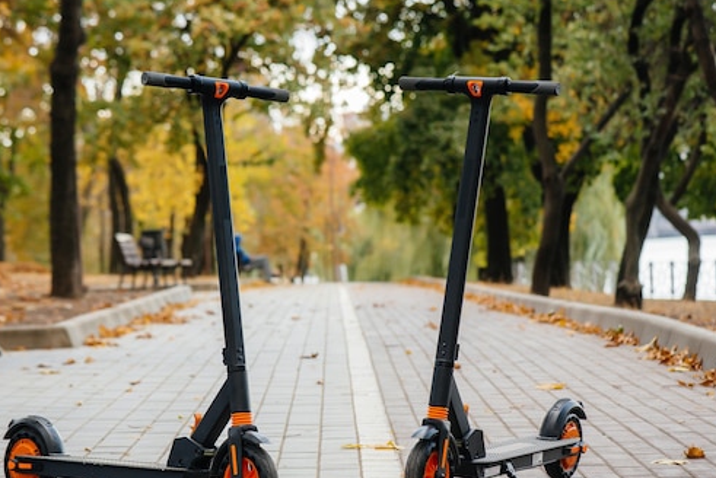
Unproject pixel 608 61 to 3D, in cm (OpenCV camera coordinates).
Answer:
(398, -281, 2133)

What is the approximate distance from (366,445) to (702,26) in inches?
395

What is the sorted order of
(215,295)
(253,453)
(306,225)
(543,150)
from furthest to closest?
(306,225)
(215,295)
(543,150)
(253,453)

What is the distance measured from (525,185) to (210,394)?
23.4 meters

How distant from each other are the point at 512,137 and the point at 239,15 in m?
7.29

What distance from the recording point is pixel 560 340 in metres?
14.3

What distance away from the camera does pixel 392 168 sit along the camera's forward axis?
1312 inches

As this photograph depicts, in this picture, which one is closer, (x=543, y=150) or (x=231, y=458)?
(x=231, y=458)

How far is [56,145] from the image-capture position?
18.5 metres

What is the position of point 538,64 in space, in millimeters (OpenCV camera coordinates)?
(3010, -2901, 22377)

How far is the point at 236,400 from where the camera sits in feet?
17.7

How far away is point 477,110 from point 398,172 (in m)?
27.8

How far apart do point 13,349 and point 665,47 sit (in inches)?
494

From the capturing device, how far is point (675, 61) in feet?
63.0

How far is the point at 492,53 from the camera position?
31.7m

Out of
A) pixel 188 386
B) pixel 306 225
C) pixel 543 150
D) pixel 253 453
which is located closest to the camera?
pixel 253 453

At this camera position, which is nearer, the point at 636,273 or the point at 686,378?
the point at 686,378

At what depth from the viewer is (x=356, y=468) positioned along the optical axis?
21.7ft

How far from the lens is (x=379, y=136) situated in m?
36.7

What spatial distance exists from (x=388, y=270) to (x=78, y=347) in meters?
30.6

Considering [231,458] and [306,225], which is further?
[306,225]

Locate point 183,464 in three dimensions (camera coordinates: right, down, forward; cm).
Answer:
(-73, 94, 552)

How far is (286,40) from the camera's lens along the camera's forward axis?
33.7m
